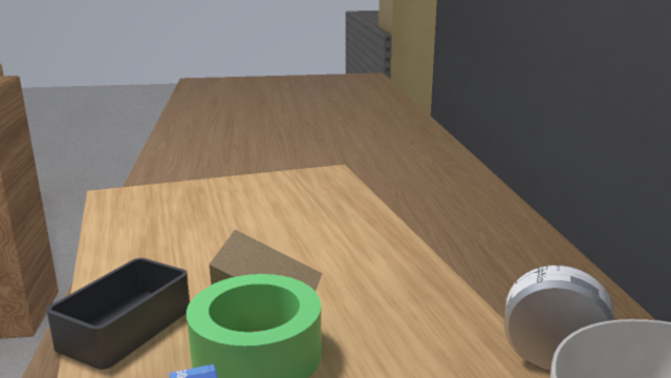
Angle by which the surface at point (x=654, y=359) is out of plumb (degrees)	20
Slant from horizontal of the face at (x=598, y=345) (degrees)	81
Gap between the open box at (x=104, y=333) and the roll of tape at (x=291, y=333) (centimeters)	4.2
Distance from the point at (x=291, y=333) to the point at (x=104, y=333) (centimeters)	15.7
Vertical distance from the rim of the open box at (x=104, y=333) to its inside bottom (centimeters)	3.6
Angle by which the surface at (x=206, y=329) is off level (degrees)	0
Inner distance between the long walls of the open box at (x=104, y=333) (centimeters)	6.0
